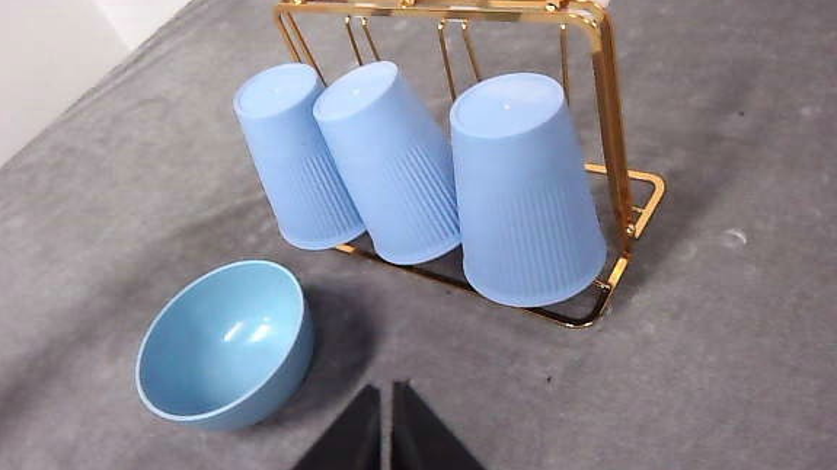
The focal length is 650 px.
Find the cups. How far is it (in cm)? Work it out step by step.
Pixel: (524, 191)
Opposite edges: (516, 73), (539, 306)
Span in pixels = sqrt((539 - 516)**2 + (306 - 73)**2) = 234 px
True span ~ 12.4 cm
Depth = focal length * true span / span in pixels = 650 * 12.4 / 234 = 34.4 cm
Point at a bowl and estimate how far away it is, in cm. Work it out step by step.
Pixel: (223, 342)
Opposite edges: (141, 344), (313, 344)
Span in pixels = 313 - 141 = 172 px
True span ~ 12.0 cm
Depth = focal length * true span / span in pixels = 650 * 12.0 / 172 = 45.3 cm
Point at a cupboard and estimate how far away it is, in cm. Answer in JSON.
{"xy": [601, 120], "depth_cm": 34.4}
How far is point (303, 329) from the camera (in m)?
0.414
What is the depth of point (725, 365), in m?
0.346
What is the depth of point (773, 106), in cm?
44.7
